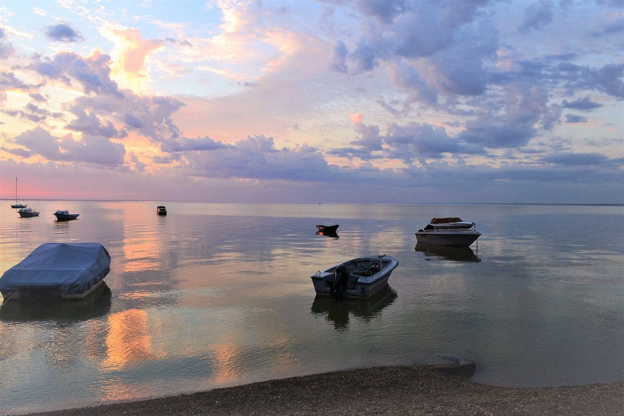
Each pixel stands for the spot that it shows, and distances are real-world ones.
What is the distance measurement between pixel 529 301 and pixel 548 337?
6.18 m

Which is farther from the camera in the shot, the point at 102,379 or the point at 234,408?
the point at 102,379

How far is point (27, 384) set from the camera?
11812 millimetres

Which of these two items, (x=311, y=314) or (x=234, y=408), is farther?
(x=311, y=314)

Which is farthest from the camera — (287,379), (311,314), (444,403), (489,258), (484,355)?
(489,258)

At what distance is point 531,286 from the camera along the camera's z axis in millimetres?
25219

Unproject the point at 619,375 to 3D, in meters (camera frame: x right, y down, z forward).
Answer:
(9.60, 5.23, 12.16)

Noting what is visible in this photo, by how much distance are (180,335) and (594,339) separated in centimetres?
1648

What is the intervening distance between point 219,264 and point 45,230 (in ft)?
183

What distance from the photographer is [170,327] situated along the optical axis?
17.1m

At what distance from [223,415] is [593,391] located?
9539mm

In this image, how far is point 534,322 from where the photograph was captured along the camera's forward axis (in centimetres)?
1769

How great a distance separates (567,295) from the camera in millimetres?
22766

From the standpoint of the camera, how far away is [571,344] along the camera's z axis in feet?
48.4

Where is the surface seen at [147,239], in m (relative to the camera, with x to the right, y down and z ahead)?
(-23.32, 4.53, 55.09)

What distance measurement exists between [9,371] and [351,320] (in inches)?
519

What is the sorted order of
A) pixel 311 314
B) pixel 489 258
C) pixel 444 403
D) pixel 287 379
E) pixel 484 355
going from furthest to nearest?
1. pixel 489 258
2. pixel 311 314
3. pixel 484 355
4. pixel 287 379
5. pixel 444 403

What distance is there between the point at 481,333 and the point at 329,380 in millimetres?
7809

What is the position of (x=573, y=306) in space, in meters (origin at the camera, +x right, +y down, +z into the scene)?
(13.66, 5.12, 20.33)

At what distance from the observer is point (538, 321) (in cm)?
1786

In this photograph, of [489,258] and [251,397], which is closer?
[251,397]

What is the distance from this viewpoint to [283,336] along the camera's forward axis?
1605 cm

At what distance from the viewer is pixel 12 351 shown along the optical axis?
14492mm
